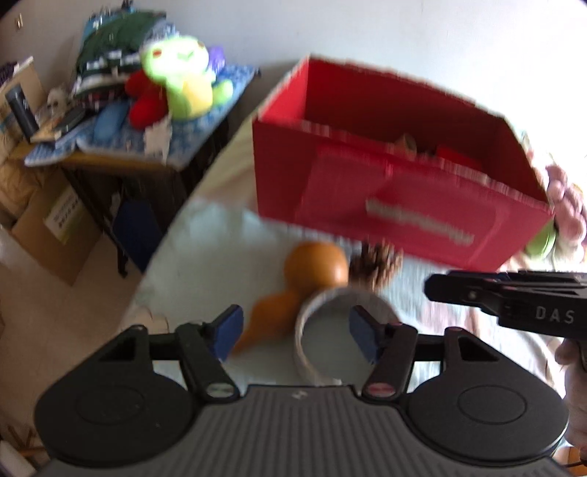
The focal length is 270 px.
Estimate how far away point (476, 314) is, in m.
0.260
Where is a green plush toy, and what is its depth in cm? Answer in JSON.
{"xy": [183, 79], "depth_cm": 38.7}
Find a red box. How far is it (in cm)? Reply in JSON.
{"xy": [400, 206], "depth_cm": 23.7}
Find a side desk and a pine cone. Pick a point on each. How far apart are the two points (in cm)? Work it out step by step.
Side desk: pixel (121, 160), depth ≈ 40.0 cm
Pine cone: pixel (374, 262), depth ≈ 23.8 cm
Gap in the image plane ≈ 42.7 cm
Depth gap = 40.0 − 23.8 = 16.2 cm
Straight-line distance = √(gap in the image plane² + depth gap²) = √(42.7² + 16.2²) = 45.7 cm
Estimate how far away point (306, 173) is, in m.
0.237
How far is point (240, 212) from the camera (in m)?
0.315
